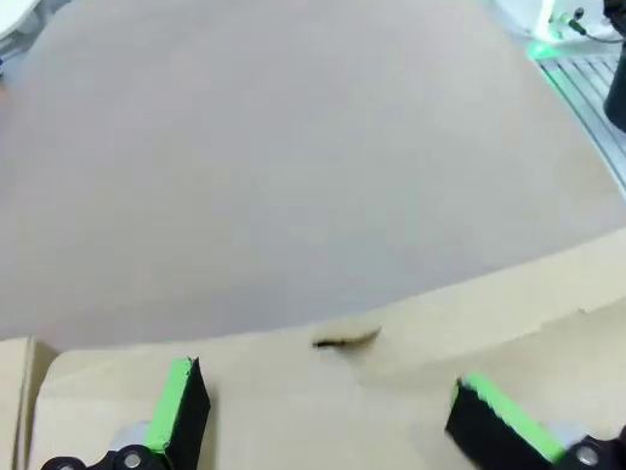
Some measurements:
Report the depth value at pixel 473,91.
The camera sees pixel 473,91 at a depth of 0.319 metres.
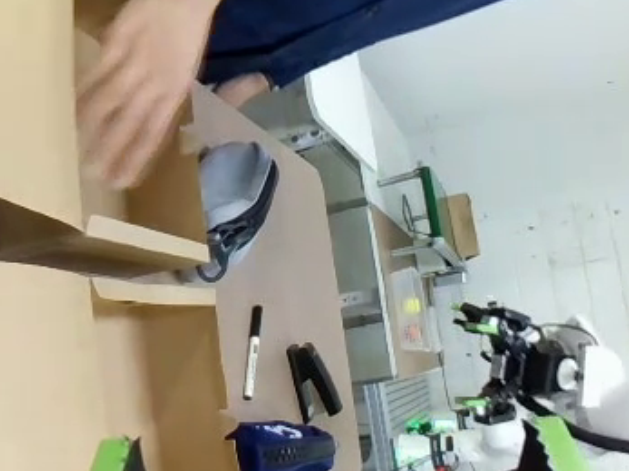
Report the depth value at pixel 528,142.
The camera sees pixel 528,142 at a depth of 3.389 metres.
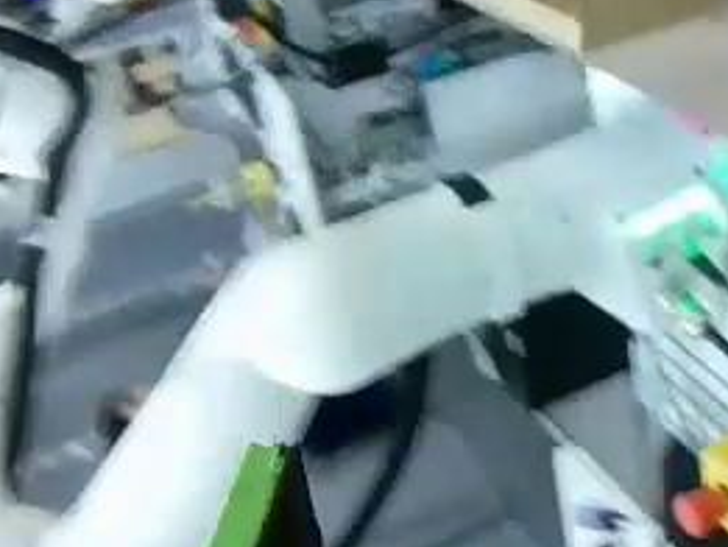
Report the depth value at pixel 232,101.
The camera sees pixel 232,101 at a depth of 2.808 metres.
